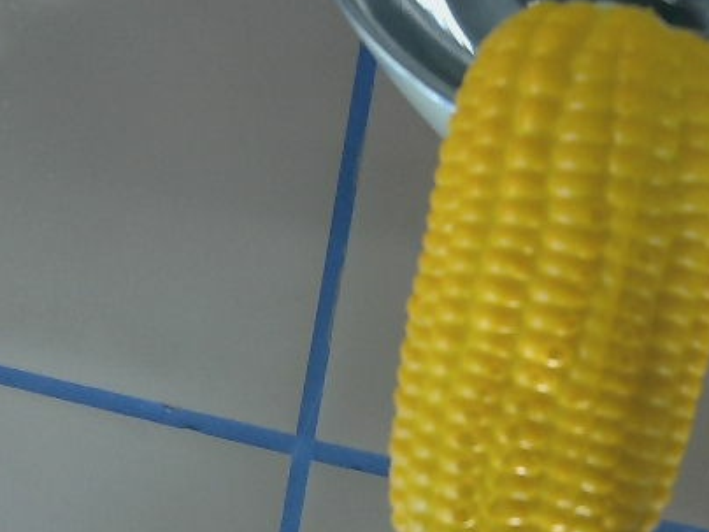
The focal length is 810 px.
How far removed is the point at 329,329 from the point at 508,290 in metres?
0.260

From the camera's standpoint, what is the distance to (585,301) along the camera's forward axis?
12.3 centimetres

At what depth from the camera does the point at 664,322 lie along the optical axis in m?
0.124

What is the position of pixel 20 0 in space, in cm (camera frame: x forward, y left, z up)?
(44.2, 17.1, 13.6)

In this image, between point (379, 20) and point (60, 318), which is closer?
point (379, 20)

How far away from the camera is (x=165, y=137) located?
41.3 centimetres

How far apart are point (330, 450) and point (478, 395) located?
0.263 metres

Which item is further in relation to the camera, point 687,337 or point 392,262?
point 392,262

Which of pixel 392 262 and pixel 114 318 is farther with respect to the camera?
pixel 114 318

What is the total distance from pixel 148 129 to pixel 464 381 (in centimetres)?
32.2

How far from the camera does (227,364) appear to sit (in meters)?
0.400

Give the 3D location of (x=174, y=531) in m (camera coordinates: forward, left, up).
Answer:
(0.407, 0.088, -0.131)

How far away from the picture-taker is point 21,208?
439 millimetres

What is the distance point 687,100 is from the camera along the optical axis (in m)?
0.122

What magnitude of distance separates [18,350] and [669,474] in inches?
15.09

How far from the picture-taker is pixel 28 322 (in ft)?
1.433

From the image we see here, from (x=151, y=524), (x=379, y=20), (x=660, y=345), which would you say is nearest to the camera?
(x=660, y=345)

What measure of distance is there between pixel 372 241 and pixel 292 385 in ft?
0.258

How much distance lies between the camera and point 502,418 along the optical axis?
12.7 centimetres

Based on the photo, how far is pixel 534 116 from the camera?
0.126 m

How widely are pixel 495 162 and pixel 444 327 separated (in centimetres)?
2.8

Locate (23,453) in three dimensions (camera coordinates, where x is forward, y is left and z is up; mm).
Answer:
(436, 169, -97)

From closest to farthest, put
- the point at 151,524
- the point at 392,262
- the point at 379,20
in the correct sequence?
the point at 379,20 < the point at 392,262 < the point at 151,524
